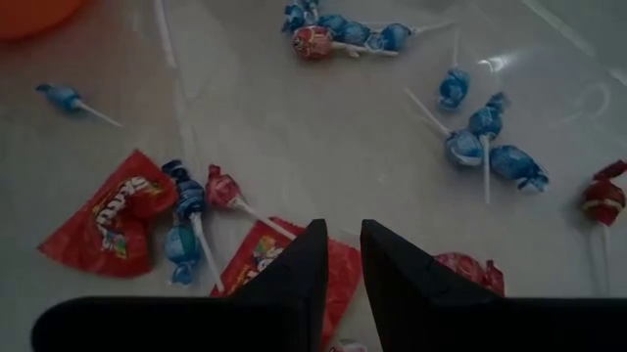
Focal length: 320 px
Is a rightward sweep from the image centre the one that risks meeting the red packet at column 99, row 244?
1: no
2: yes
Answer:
1
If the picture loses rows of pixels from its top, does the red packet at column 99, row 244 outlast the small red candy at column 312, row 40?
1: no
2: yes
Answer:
2
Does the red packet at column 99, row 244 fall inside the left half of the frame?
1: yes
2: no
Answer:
1
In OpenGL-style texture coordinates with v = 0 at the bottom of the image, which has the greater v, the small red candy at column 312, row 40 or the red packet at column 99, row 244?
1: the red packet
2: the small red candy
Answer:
2
